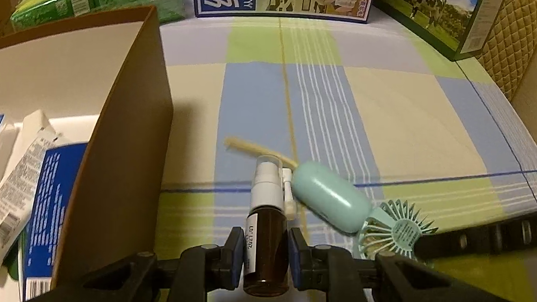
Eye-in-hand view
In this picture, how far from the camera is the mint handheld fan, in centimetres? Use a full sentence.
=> Relative to the camera, the mint handheld fan sits at a depth of 21.9 cm.
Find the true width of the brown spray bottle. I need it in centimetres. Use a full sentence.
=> To fit around the brown spray bottle, the fingers should spread 2.2 cm.
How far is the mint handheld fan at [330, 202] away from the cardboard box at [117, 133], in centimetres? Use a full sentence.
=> The vector from the mint handheld fan to the cardboard box has a length of 15.6 cm.
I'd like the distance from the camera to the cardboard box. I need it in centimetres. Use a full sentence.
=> From where the picture was taken, the cardboard box is about 14.0 cm away.
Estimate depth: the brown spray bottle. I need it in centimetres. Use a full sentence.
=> Relative to the camera, the brown spray bottle sits at a depth of 14.3 cm.
